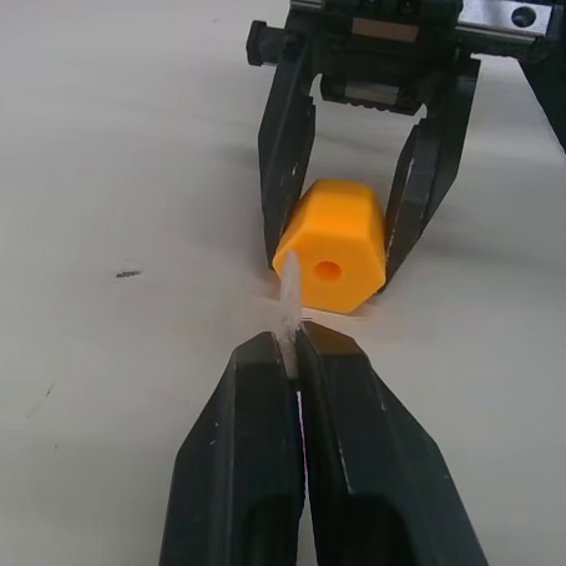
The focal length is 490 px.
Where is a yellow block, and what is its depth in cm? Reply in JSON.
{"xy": [334, 231], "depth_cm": 13.9}
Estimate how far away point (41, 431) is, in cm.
12.1
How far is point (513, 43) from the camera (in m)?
0.142
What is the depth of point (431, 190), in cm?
14.4
